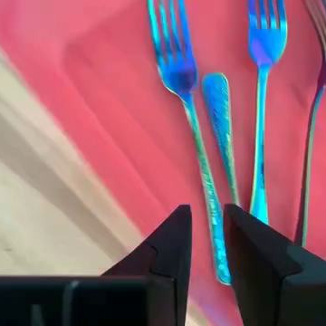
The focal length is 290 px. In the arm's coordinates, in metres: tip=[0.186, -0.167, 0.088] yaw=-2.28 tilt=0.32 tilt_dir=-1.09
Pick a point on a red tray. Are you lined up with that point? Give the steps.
Red tray: pixel (76, 109)
Where the gripper would land: (181, 182)
Offset right in the image ~ -0.069 m
Offset up in the image ~ 0.049 m
Image right, in the arm's axes = (cos(yaw), sin(yaw)) = (cos(-2.28), sin(-2.28)) = (-0.651, -0.759)
Image up, in the arm's axes = (-sin(yaw), cos(yaw)) = (0.759, -0.651)
Move = offset right * image right + offset up * image up = -0.069 * (-0.651, -0.759) + 0.049 * (0.759, -0.651) = (0.082, 0.020) m
Goal = tip + move = (0.186, -0.167) + (0.082, 0.020) = (0.268, -0.147) m
Length of the move = sqrt(0.082**2 + 0.020**2) = 0.084 m
Lined up (within 0.02 m)? 0.084 >= 0.02, so no
